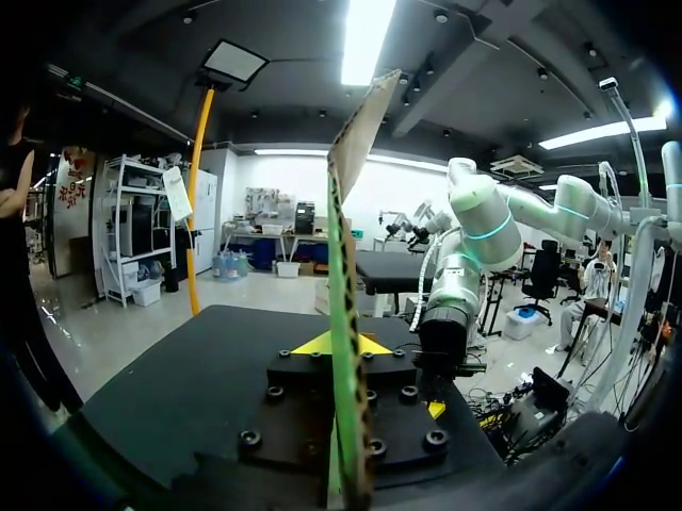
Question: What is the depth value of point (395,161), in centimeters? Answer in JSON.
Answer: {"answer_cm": 474.8}

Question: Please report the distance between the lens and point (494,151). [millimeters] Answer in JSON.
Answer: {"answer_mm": 4375}

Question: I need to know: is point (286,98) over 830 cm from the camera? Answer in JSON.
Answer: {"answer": false}

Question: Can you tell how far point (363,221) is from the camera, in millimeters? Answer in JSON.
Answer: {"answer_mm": 4757}

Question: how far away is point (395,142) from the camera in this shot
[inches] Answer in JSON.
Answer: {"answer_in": 173.4}

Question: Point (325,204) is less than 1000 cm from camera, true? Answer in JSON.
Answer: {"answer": true}

